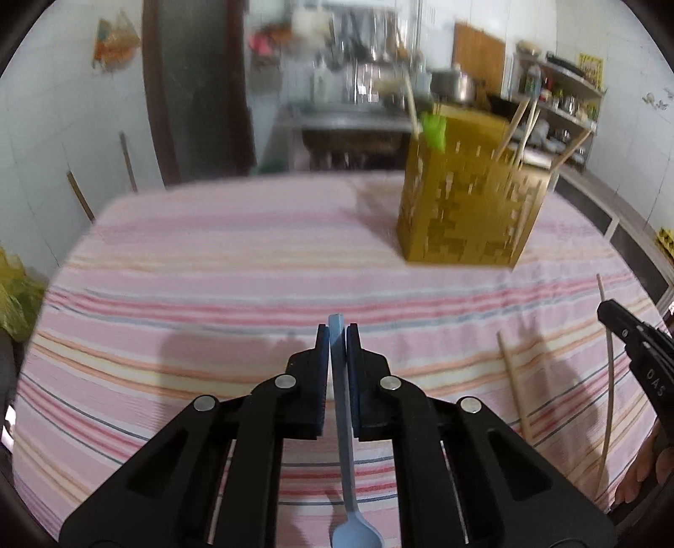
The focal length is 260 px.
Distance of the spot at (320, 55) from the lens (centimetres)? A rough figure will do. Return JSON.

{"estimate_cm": 102}

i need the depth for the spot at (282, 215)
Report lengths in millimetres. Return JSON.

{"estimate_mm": 330}

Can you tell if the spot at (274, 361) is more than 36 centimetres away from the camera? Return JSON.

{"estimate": false}

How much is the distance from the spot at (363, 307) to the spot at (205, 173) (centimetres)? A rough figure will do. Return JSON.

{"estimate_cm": 162}

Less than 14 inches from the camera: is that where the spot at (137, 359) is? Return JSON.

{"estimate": true}

